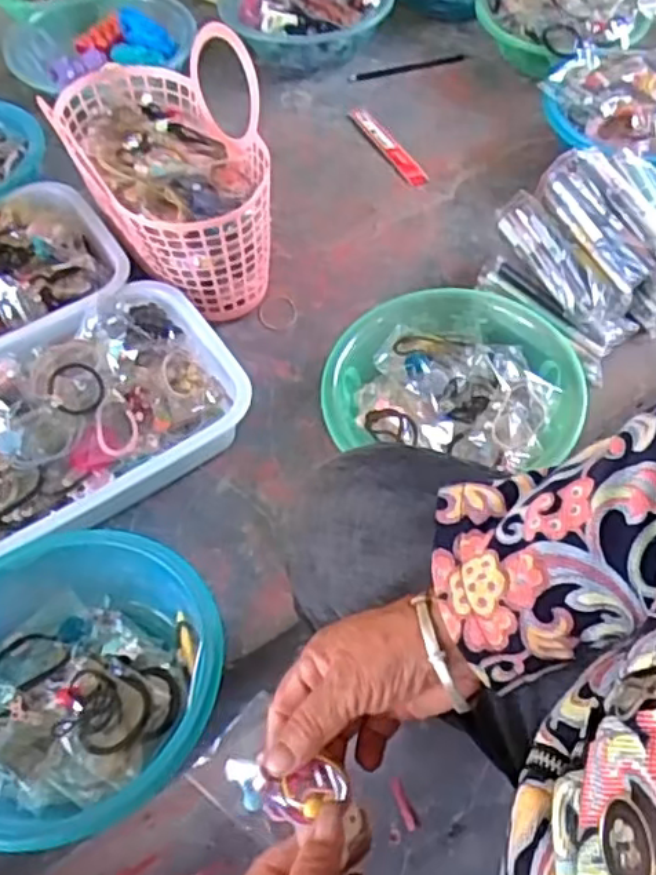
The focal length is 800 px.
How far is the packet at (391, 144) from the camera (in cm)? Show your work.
Edges: (354, 109), (423, 185)
Actual span ≈ 13.4 cm
Span in pixels = √((423 - 354)² + (185 - 109)²) = 103 px
Distance = focal length × actual span / span in pixels = 800 × 13.4 / 103 = 104.1 cm
